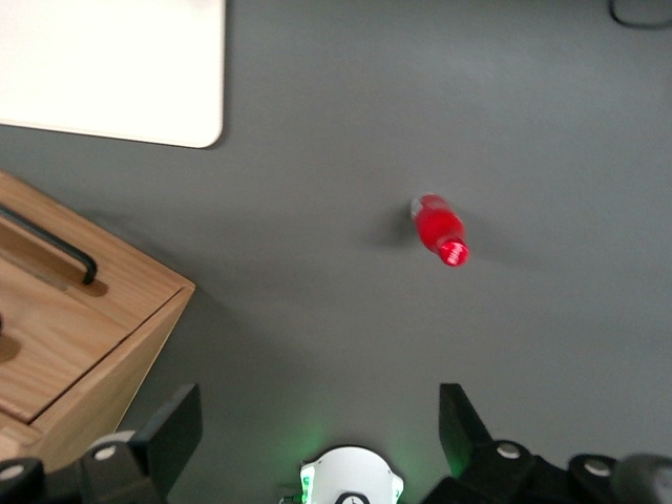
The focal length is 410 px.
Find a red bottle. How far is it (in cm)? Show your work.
Pixel: (439, 226)
Edges: (421, 240), (460, 220)
Span in the image = √((460 − 421)² + (240 − 220)²) = 44 px
Actual span ≈ 5.0 cm
Depth = focal length × actual span / span in the image = 410 × 5.0 / 44 = 46.6 cm
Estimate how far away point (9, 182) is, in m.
0.584
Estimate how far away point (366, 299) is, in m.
0.635
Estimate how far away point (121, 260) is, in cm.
58.3
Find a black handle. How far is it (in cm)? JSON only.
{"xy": [5, 212], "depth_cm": 47.9}
